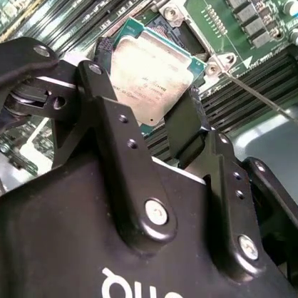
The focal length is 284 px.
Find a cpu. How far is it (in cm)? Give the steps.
Position in the image: (150, 73)
Edge pixels: (112, 45), (177, 99)
Apparent size = sqrt((177 - 112)^2 + (99 - 45)^2) = 85 px
True size ≈ 4.6 cm
Distance = focal length * true size / apparent size = 284 * 4.6 / 85 = 15.4 cm
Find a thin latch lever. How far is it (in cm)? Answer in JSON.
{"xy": [269, 102], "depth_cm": 15.3}
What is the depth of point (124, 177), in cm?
7.0
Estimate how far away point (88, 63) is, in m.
0.12
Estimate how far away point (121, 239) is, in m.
0.06
